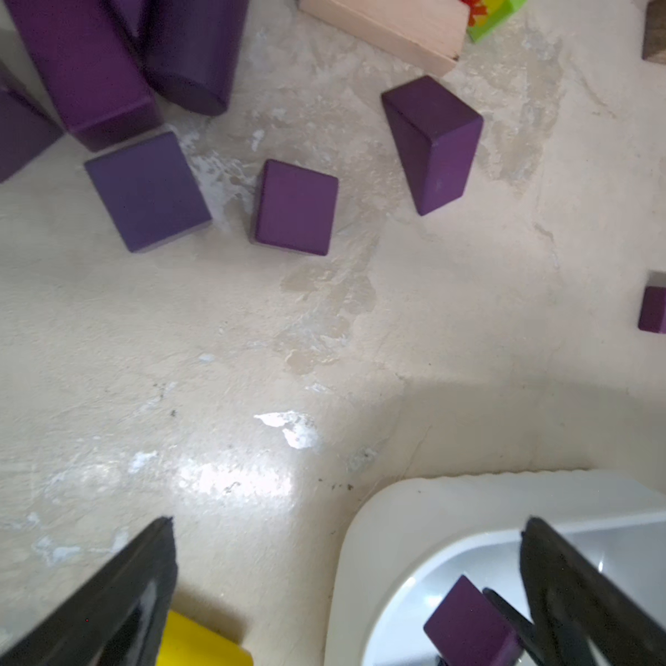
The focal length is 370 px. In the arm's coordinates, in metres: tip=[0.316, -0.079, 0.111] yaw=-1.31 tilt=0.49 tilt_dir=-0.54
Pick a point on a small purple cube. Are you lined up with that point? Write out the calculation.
Small purple cube: at (144, 178)
Where the gripper would land: (281, 405)
Error right in the picture ≈ -0.049 m
Error up in the picture ≈ 0.091 m
Picture right, in the arm's axes = (cos(yaw), sin(yaw)) = (cos(-1.31), sin(-1.31)) = (0.258, -0.966)
Picture up, in the arm's axes = (-sin(yaw), cos(yaw)) = (0.966, 0.258)
Move = error right × picture right + error up × picture up = -0.049 × (0.258, -0.966) + 0.091 × (0.966, 0.258) = (0.075, 0.071) m
Target = tip + move = (0.316, -0.079) + (0.075, 0.071) = (0.391, -0.008) m
Length of the move = √(0.075² + 0.071²) = 0.103 m
Lined up (within 0.02 m)? 0.103 ≥ 0.02, so no
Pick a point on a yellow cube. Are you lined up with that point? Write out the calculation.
Yellow cube: at (192, 639)
Where the gripper would land: (281, 405)
Error right in the picture ≈ -0.044 m
Error up in the picture ≈ -0.093 m
Picture right, in the arm's axes = (cos(yaw), sin(yaw)) = (cos(-1.31), sin(-1.31)) = (0.258, -0.966)
Picture up, in the arm's axes = (-sin(yaw), cos(yaw)) = (0.966, 0.258)
Move = error right × picture right + error up × picture up = -0.044 × (0.258, -0.966) + (-0.093) × (0.966, 0.258) = (-0.101, 0.019) m
Target = tip + move = (0.316, -0.079) + (-0.101, 0.019) = (0.215, -0.060) m
Length of the move = √((-0.101)² + 0.019²) = 0.103 m
Lined up (within 0.02 m)? 0.103 ≥ 0.02, so no
